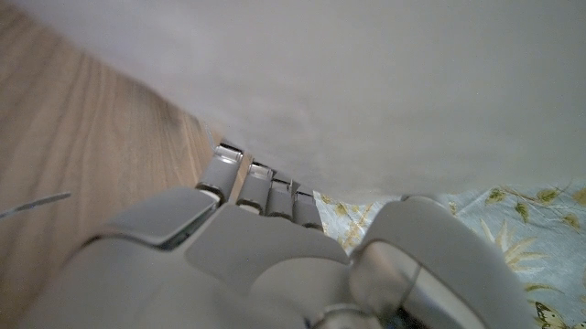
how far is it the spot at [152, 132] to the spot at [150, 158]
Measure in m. Roughly 0.033 m
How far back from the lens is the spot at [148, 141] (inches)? Roughly 6.1 in
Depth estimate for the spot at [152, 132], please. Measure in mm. Roughly 166 mm
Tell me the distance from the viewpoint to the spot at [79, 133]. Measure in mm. Roughly 104 mm
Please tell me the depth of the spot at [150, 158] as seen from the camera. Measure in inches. Roughly 5.7 in
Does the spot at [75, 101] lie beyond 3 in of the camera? Yep
